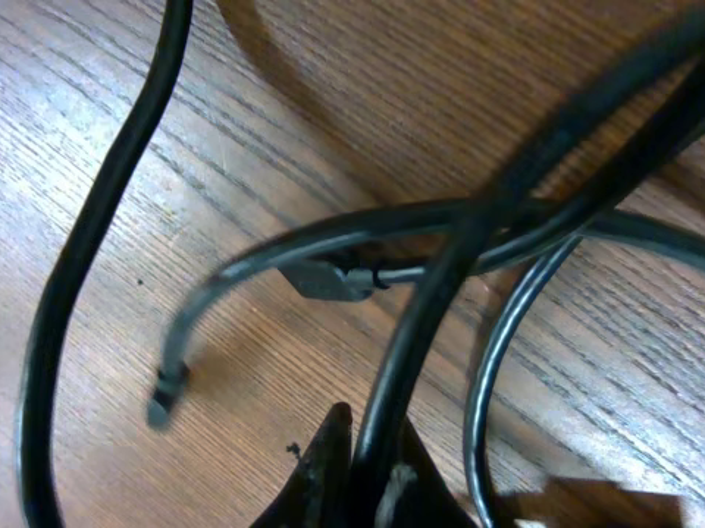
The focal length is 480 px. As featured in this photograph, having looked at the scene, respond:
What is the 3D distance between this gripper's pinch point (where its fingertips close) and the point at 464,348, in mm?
35

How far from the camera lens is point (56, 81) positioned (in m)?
0.14

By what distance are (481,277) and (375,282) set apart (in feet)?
0.08

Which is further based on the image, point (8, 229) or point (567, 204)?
point (8, 229)

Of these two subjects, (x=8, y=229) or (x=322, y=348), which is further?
(x=8, y=229)

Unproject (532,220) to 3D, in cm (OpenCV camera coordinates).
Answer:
(3.6, -0.9, 9.3)

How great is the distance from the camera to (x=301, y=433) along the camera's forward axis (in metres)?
0.15

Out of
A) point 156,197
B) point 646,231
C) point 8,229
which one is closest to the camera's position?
point 646,231

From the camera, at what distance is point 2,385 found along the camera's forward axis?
203 millimetres

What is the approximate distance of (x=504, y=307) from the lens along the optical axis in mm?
105

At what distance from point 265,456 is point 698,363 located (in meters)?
0.12

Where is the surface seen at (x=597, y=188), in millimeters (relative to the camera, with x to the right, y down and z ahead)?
(46, -14, 87)

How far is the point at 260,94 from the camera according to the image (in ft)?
0.38

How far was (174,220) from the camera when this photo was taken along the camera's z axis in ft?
0.45

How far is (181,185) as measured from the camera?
0.435 ft

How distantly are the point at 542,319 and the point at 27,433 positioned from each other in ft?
0.37

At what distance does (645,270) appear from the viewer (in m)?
0.10

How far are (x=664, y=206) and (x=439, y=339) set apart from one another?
5.6cm

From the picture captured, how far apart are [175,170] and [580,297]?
0.352ft

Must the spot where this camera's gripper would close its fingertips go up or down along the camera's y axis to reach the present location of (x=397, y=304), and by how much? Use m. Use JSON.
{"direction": "up", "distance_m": 0.024}

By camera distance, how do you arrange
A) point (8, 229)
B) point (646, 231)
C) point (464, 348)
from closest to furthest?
point (646, 231) → point (464, 348) → point (8, 229)

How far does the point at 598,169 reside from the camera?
0.09m

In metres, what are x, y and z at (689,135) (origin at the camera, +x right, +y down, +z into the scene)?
(0.060, -0.023, 0.082)

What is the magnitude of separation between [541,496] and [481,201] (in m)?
0.08

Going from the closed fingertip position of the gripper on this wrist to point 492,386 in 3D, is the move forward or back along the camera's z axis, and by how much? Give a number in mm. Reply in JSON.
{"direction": "forward", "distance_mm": 19}

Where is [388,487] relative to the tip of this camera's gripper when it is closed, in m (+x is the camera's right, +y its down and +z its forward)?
(0.002, -0.005, -0.032)

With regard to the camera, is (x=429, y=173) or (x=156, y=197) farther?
(x=156, y=197)
